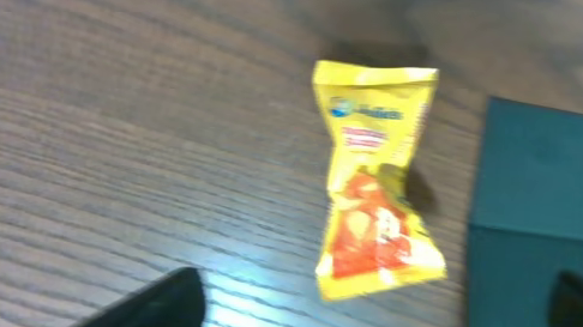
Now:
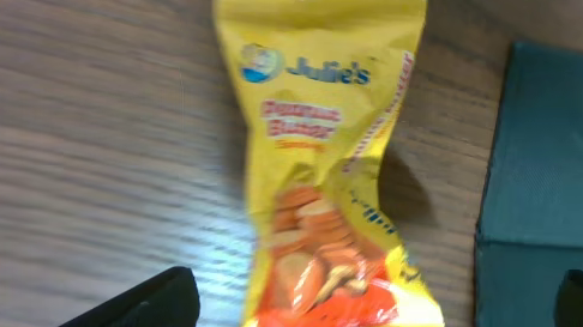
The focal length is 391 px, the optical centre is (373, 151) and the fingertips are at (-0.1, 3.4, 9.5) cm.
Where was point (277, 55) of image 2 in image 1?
[350, 103]
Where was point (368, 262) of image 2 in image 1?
[397, 222]
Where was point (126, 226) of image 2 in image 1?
[248, 204]
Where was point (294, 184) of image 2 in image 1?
[358, 173]
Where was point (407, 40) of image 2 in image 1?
[424, 96]
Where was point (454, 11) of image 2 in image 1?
[453, 79]
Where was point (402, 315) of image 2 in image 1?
[417, 258]
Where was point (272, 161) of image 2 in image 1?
[346, 160]
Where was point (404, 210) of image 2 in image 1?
[420, 203]
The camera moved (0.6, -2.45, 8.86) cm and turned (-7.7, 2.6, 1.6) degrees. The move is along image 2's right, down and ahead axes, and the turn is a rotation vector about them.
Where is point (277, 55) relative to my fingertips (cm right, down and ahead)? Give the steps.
Match in image 1: (350, 103)
Lens distortion: small
Without the rotation = (350, 103) rotated by (7.7, -2.6, -1.6) degrees = (329, 49)
Shift in x = 329 − 277 = 52 px
Pixels from centre = 329 − 373 = -44 px
Depth = (focal length × move right − pixels from centre × move ahead) ÷ shift = (391 × 0.6 − (-44) × 8.86) ÷ 52 = (234.6 − (-389.84)) ÷ 52 = 624.44 ÷ 52 = 12.0 cm
Right of the camera = (x − centre x) × depth ÷ focal length = (277 − 373) × 12.0 ÷ 391 = -2.9 cm
Down from the camera = (y − centre y) × depth ÷ focal length = (55 − 151) × 12.0 ÷ 391 = -2.9 cm
Offset = (right, down, depth) − fingertips = (-2.9, -2.9, 12.0) − (-0.1, 3.4, 9.5) = (-2.8, -6.3, 2.5) cm
Between the fingers? no
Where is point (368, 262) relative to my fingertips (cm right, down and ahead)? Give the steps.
Match in image 1: (397, 222)
Lens distortion: small
Without the rotation = (397, 222) rotated by (7.7, -2.6, -1.6) degrees = (380, 168)
Shift in y = 168 − 262 = -94 px
Pixels from centre = 168 − 151 = 17 px
Depth = (focal length × move down − pixels from centre × move ahead) ÷ shift = (391 × (-2.45) − 17 × 8.86) ÷ (-94) = (-957.95 − 150.62) ÷ (-94) = -1108.57 ÷ (-94) = 11.8 cm
Right of the camera = (x − centre x) × depth ÷ focal length = (368 − 373) × 11.8 ÷ 391 = -0.2 cm
Down from the camera = (y − centre y) × depth ÷ focal length = (262 − 151) × 11.8 ÷ 391 = 3.3 cm
Offset = (right, down, depth) − fingertips = (-0.2, 3.3, 11.8) − (-0.1, 3.4, 9.5) = (-0.1, -0.1, 2.3) cm
Between the fingers? no
